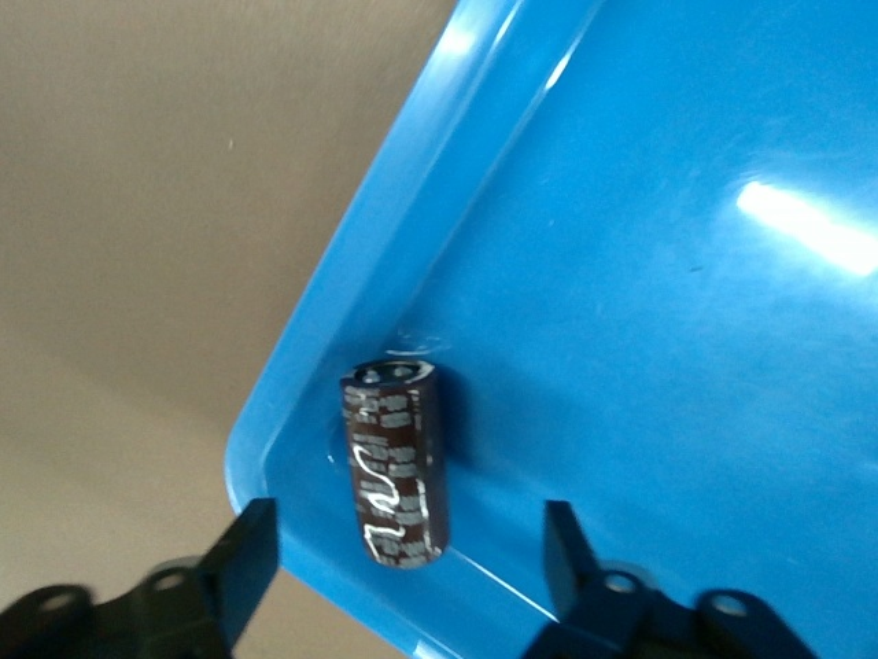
Judging by the image, how wide do you think the dark cylindrical electrolytic capacitor is, in millimeters?
About 27 mm.
What's the end-to-end length of the dark cylindrical electrolytic capacitor, in millimeters?
Best guess, 64 mm.
